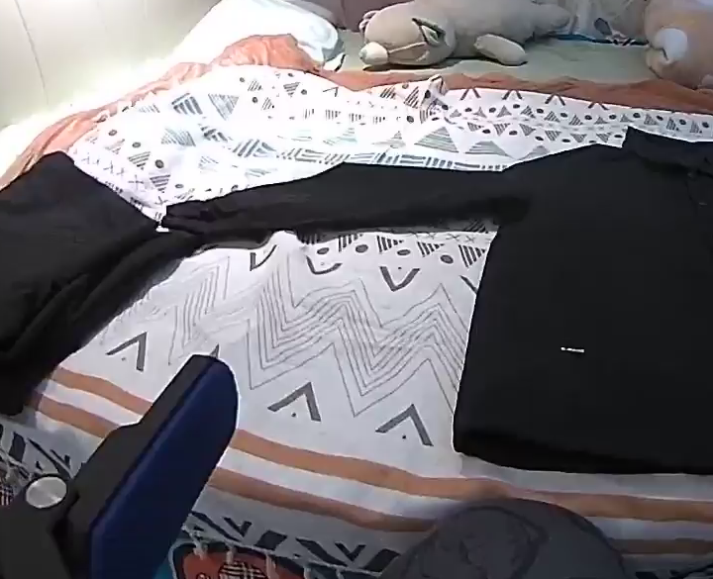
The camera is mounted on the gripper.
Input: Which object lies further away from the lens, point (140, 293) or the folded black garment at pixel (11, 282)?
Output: point (140, 293)
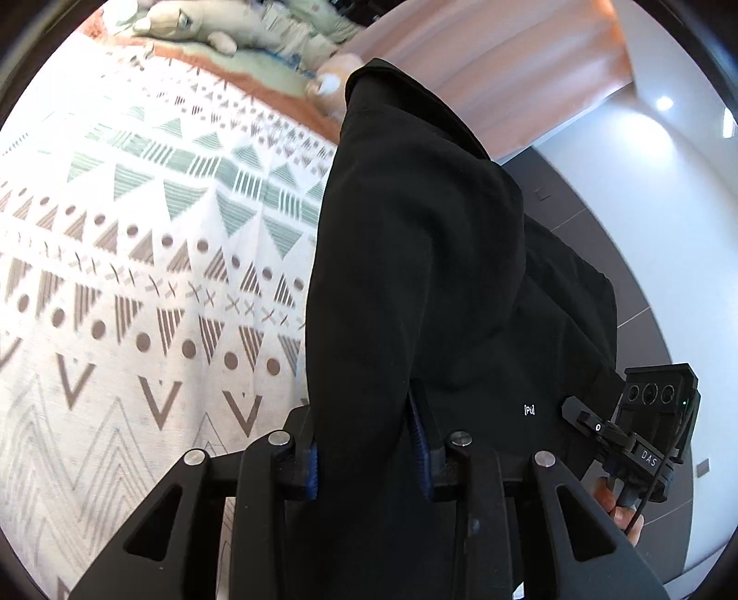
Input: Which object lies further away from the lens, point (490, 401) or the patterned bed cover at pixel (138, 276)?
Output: the patterned bed cover at pixel (138, 276)
